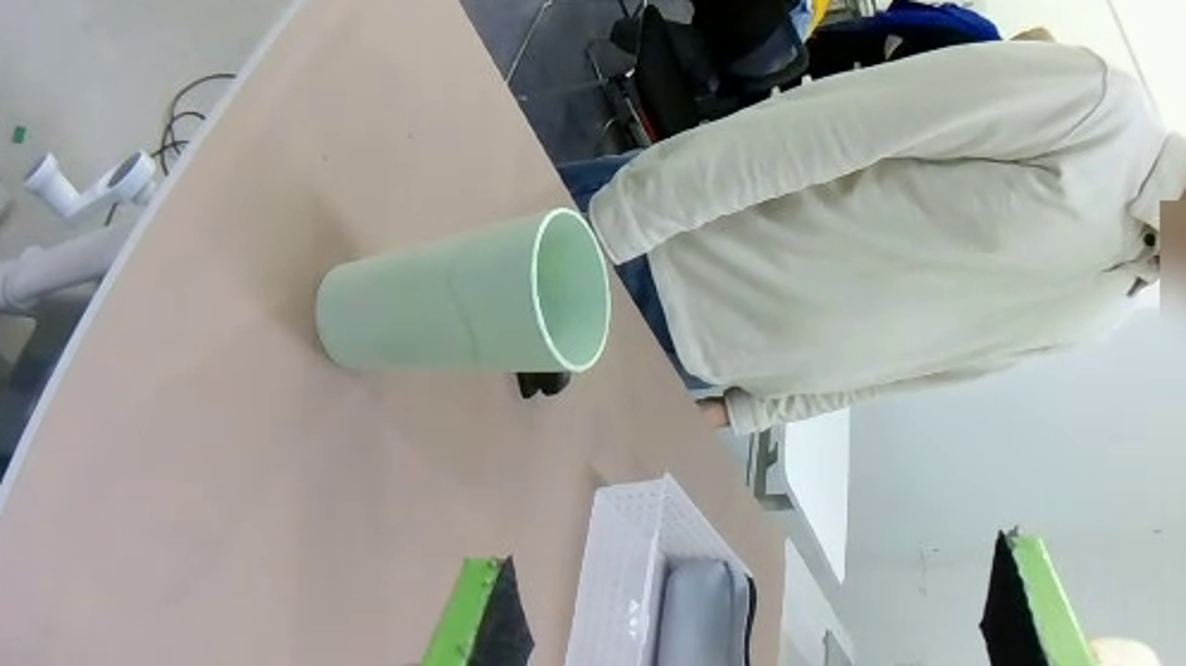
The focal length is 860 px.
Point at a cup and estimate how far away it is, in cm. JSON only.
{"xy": [502, 297], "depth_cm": 42.2}
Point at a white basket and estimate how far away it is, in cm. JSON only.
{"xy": [645, 523], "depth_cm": 76.7}
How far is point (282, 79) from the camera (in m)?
0.457
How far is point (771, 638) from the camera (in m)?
1.326
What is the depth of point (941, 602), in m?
3.550
